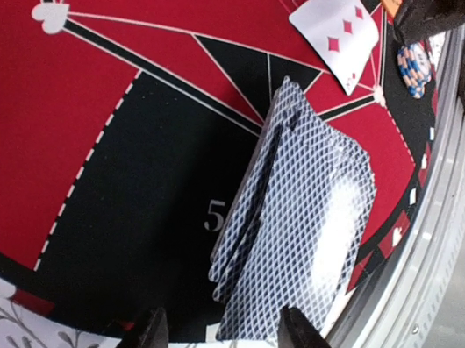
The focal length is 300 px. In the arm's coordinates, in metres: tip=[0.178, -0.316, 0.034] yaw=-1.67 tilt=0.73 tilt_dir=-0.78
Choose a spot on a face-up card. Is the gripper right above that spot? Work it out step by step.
Face-up card: pixel (333, 20)
Going straight down, the gripper lands at: (192, 298)
Error right in the picture ~ 0.092 m
Error up in the picture ~ 0.157 m
Picture right, in the arm's axes = (cos(yaw), sin(yaw)) = (cos(-1.67), sin(-1.67)) = (-0.099, -0.995)
Picture up, in the arm's axes = (-sin(yaw), cos(yaw)) = (0.995, -0.099)
Move = error right * picture right + error up * picture up = 0.092 * (-0.099, -0.995) + 0.157 * (0.995, -0.099) = (0.147, -0.107) m
Target = tip + move = (0.178, -0.316) + (0.147, -0.107) = (0.325, -0.423) m
Length of the move = sqrt(0.147**2 + (-0.107)**2) = 0.182 m
Lined up (within 0.02 m)? 0.182 >= 0.02, so no
